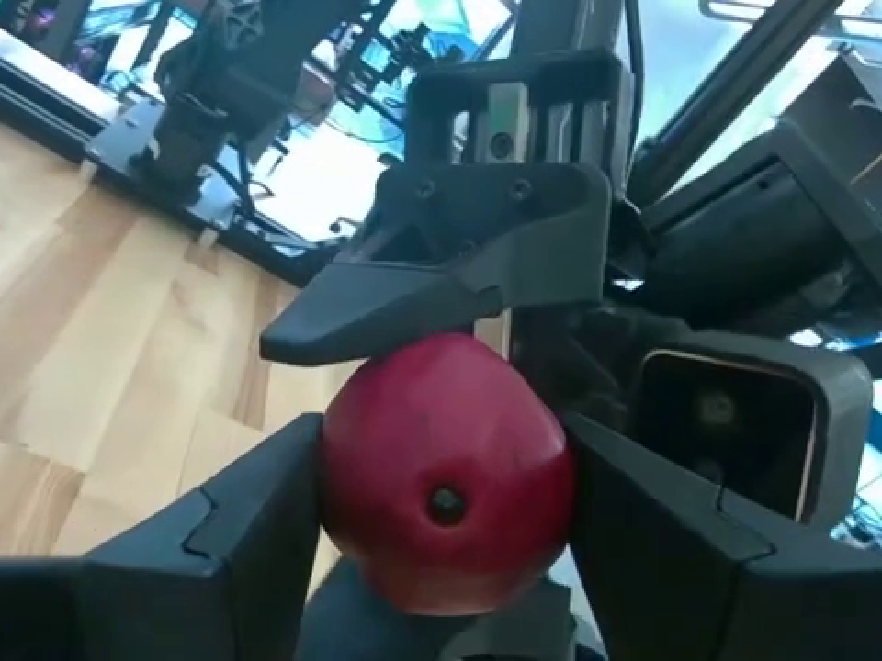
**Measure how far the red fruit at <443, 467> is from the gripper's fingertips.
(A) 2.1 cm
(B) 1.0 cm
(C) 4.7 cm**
A

